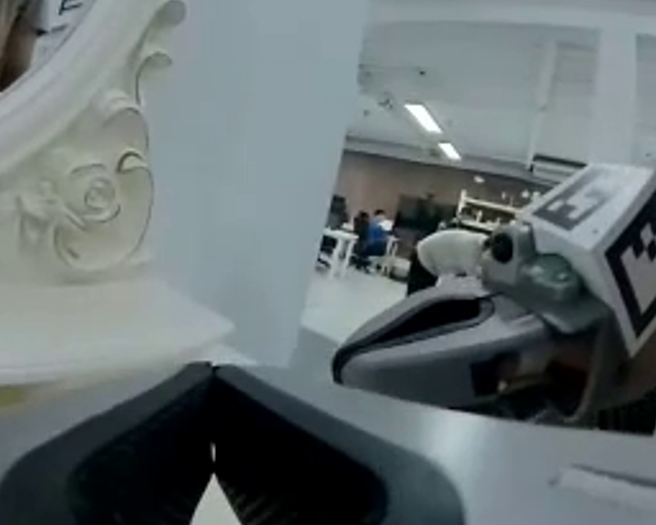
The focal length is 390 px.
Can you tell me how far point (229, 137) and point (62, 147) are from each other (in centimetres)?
25.2

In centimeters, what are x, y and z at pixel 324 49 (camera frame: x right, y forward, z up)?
(1.0, 67.5, 39.9)

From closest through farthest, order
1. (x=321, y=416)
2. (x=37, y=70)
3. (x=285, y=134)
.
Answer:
(x=321, y=416)
(x=37, y=70)
(x=285, y=134)

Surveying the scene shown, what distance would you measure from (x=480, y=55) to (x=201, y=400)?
3.89 metres

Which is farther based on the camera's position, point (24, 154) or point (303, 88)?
point (303, 88)

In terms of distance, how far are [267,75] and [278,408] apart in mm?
549

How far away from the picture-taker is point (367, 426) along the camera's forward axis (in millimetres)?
81

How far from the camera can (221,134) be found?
1.588ft

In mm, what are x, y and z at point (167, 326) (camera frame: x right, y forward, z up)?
(-142, 337, -63)

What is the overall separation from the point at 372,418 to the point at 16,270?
1.134ft

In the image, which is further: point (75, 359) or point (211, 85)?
point (211, 85)

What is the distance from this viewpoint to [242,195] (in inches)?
22.52

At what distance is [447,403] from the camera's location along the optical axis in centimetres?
19.9

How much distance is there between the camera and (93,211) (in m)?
0.32

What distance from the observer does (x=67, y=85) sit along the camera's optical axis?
252 mm

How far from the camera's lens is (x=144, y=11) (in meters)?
0.29

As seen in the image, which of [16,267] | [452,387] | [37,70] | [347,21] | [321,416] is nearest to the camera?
[321,416]

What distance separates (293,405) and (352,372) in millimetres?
113

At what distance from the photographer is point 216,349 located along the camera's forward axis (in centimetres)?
37.5

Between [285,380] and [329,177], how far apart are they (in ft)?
2.55

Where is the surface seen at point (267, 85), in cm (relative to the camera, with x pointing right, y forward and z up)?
(-8.2, 54.3, 26.7)

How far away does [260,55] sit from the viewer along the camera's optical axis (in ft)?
1.65

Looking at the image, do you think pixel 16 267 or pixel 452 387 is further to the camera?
pixel 16 267
